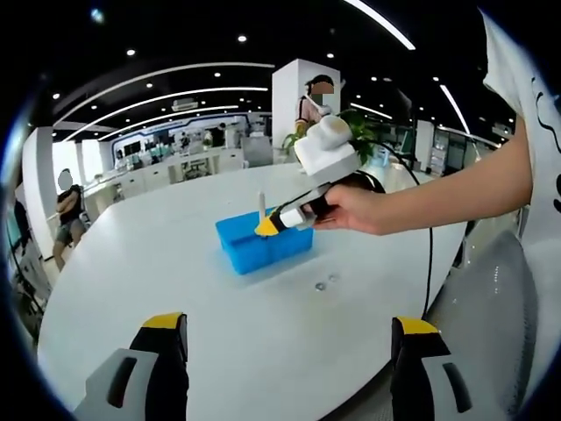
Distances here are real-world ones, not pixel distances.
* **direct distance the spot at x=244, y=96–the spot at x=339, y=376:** 5413 mm
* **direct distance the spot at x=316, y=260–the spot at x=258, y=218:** 157 mm
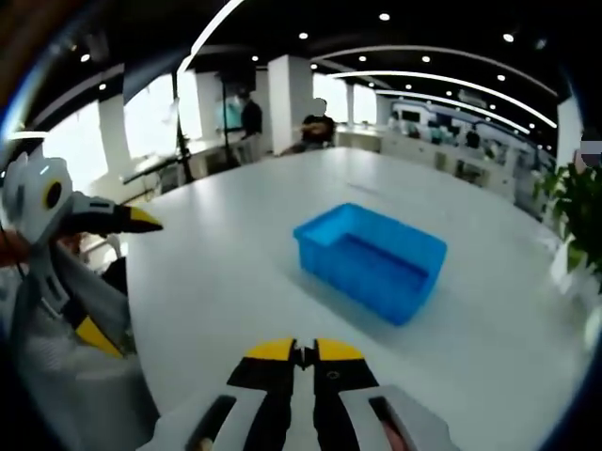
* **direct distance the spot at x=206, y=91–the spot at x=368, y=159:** 4028 mm
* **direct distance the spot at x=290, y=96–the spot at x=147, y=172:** 3397 mm
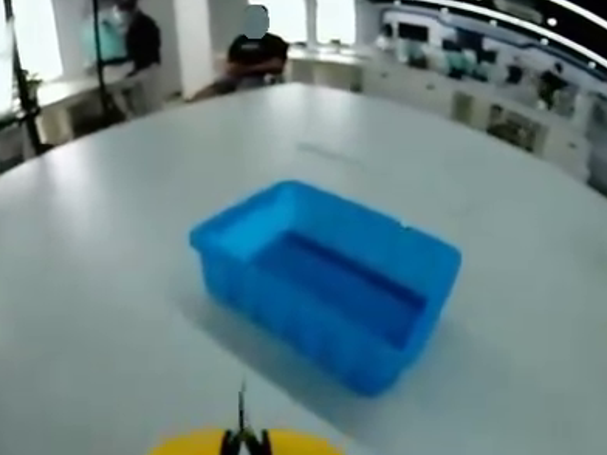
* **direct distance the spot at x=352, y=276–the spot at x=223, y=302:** 109 mm
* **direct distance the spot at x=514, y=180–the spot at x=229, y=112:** 643 mm
